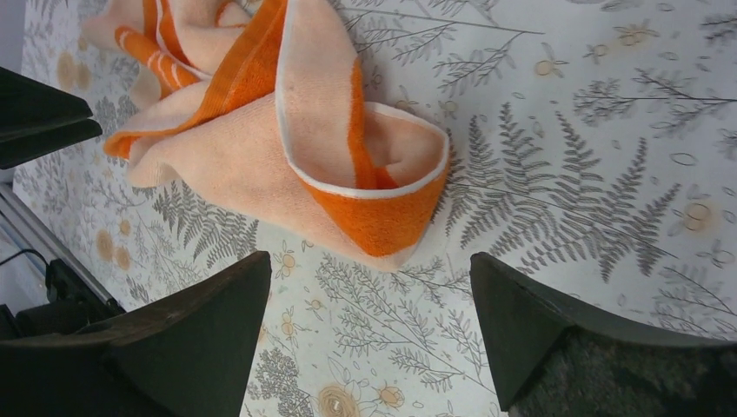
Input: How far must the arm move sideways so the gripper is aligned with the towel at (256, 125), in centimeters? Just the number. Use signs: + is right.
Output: -7.6
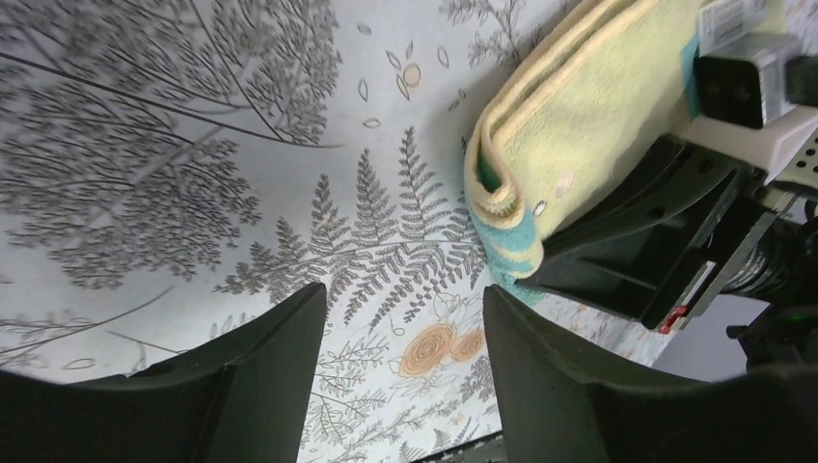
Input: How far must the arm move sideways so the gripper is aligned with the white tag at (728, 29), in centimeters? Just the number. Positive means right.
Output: 17.4
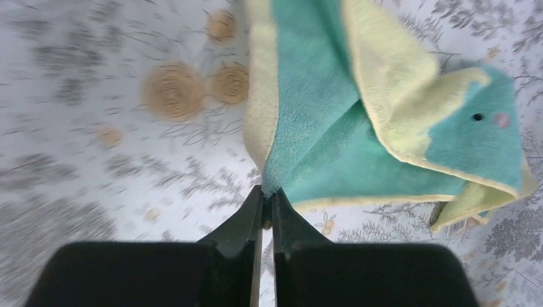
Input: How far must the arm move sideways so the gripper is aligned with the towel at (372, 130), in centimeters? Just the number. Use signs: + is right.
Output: 8.6
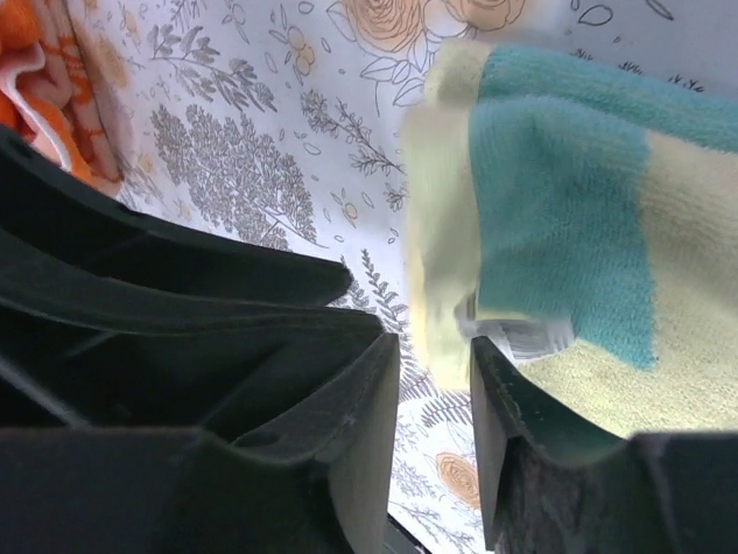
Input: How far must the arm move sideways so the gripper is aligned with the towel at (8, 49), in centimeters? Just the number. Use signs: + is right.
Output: -26.2
